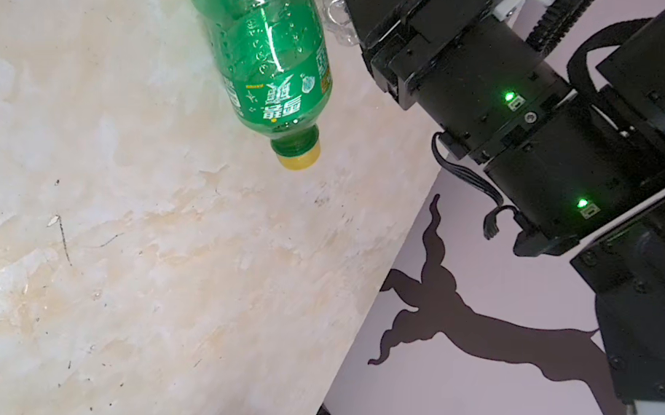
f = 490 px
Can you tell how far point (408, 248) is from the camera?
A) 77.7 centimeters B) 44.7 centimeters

A

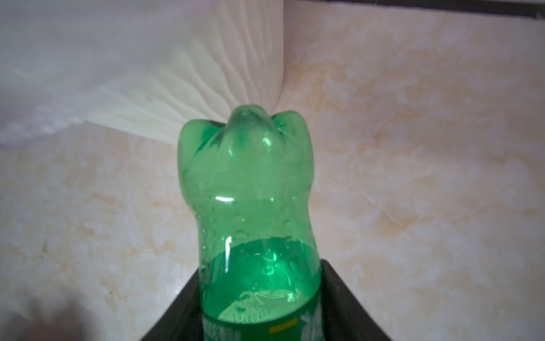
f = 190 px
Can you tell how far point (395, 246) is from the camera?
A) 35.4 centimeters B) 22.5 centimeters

B

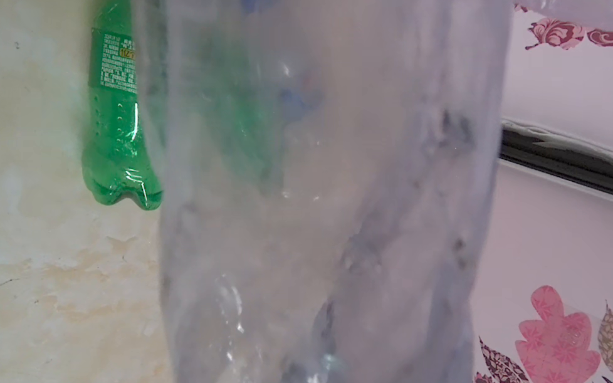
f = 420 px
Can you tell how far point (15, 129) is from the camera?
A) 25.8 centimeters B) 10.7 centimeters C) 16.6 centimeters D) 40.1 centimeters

A

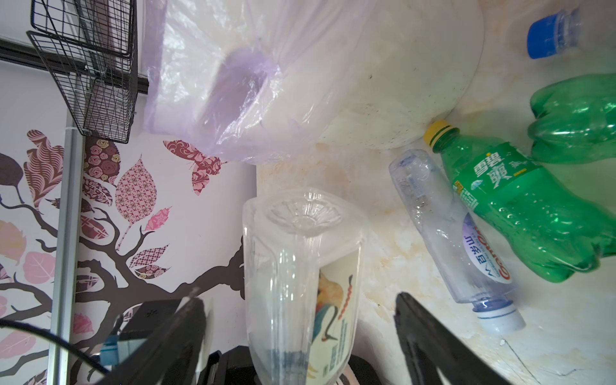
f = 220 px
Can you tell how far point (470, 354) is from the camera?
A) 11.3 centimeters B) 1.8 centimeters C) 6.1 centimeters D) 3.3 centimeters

C

